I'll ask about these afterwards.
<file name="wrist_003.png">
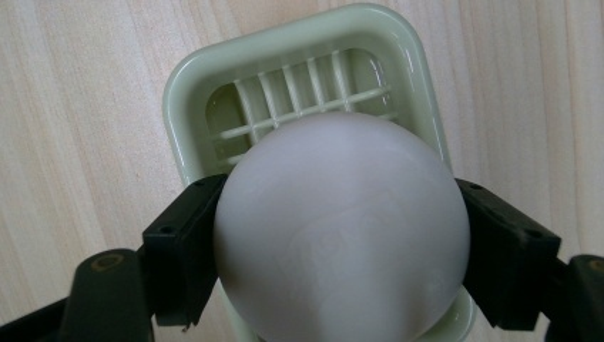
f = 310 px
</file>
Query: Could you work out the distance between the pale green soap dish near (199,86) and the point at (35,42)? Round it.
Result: 3 in
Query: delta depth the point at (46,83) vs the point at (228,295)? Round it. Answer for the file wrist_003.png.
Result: 2 in
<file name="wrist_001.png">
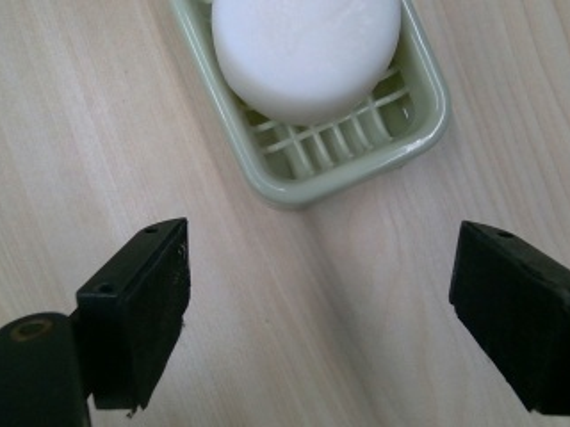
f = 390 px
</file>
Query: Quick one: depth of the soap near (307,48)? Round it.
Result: 5 in
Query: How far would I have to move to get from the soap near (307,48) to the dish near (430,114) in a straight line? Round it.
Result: 2 in
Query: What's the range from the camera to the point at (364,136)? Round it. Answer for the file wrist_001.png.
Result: 6 in
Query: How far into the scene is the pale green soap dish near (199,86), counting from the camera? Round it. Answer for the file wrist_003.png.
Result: 4 in
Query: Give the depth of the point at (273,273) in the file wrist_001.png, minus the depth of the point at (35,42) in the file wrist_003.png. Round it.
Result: 2 in
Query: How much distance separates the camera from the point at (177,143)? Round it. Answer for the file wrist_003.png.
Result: 4 in
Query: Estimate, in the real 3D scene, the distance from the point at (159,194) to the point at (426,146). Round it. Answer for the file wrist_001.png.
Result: 5 in
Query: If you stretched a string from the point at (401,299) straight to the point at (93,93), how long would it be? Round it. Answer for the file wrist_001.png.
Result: 7 in
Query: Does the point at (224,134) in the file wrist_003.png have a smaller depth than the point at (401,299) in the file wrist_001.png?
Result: yes
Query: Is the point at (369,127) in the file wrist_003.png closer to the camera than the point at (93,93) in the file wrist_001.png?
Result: yes
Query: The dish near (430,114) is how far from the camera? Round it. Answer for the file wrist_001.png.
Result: 6 in
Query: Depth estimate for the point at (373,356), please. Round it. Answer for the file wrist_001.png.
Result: 7 in
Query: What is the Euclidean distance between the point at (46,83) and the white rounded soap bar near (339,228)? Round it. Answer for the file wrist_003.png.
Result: 6 in
